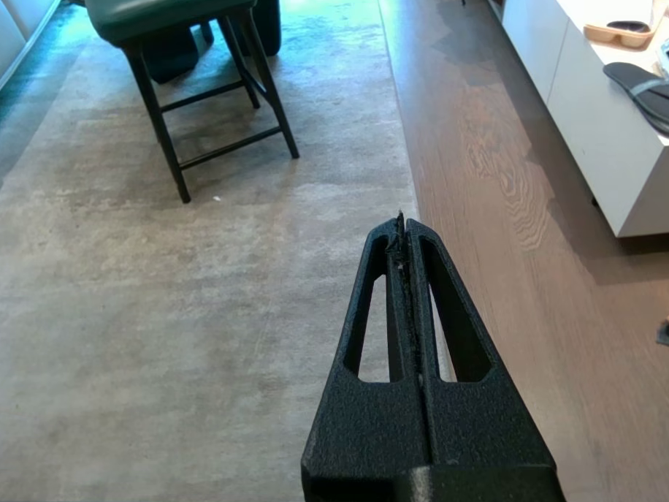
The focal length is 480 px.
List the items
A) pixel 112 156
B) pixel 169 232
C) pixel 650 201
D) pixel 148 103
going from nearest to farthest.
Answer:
pixel 650 201, pixel 148 103, pixel 169 232, pixel 112 156

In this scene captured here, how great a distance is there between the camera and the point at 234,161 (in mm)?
1718

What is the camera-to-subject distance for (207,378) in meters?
1.193

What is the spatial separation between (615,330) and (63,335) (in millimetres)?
1468

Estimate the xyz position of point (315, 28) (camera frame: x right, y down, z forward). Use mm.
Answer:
(-89, -1075, 2299)

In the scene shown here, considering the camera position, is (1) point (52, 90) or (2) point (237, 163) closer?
(2) point (237, 163)

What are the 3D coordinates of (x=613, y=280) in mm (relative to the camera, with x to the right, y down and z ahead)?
(755, 80, 1222)

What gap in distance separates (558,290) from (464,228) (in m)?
0.325

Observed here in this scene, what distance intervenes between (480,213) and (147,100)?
1021 millimetres

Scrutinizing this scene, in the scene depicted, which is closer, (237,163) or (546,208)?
(546,208)

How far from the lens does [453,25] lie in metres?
2.184

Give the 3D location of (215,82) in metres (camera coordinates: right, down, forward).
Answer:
(-0.511, -0.723, 2.067)

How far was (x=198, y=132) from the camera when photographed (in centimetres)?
185.7

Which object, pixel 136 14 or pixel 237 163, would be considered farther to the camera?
pixel 237 163

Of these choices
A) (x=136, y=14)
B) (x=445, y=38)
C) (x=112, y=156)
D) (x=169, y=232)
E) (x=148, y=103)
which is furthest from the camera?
(x=445, y=38)

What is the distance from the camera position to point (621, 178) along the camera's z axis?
113.2 cm

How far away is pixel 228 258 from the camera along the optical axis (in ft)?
4.699

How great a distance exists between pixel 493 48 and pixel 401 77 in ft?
1.483

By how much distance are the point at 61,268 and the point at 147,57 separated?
3.189 ft

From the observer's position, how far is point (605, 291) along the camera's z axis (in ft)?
3.947

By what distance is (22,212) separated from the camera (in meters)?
1.680

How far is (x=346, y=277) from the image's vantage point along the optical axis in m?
1.330

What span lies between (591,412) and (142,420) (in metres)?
1.056
